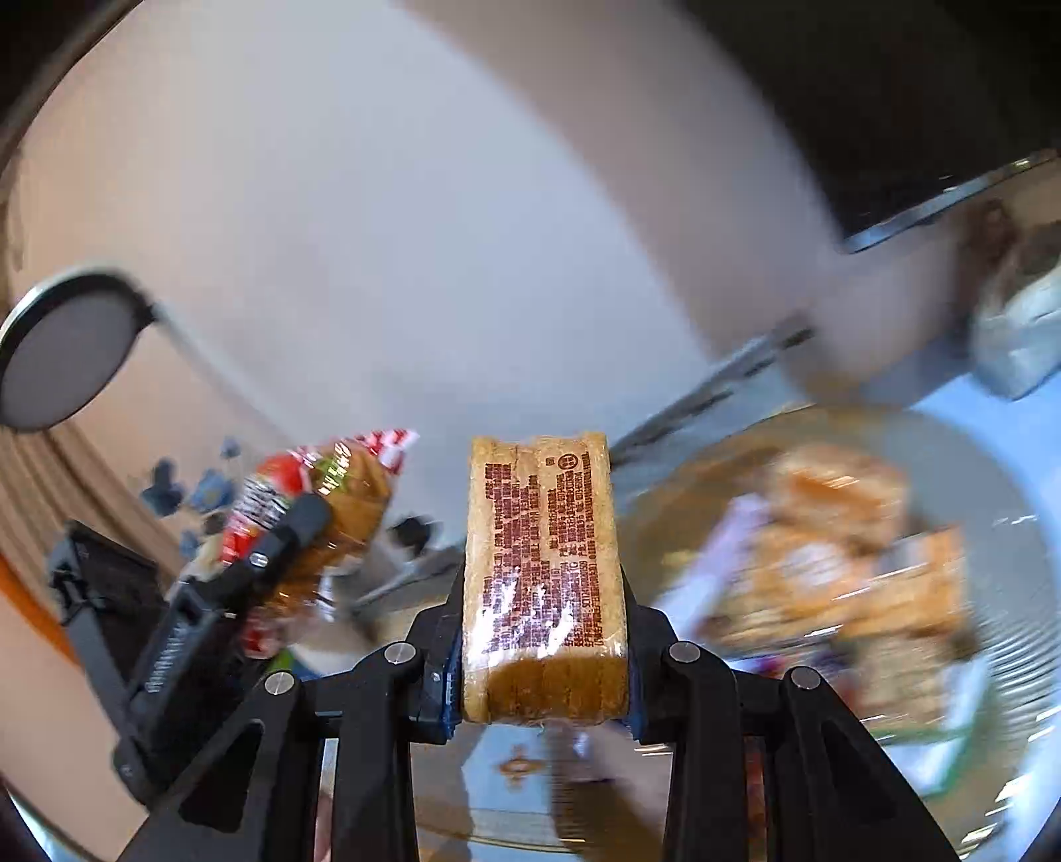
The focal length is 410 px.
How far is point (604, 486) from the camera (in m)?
0.097
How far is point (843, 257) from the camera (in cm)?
21.1
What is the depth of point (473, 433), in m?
0.364
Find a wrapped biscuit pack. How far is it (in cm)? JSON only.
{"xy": [544, 571], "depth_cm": 8.5}
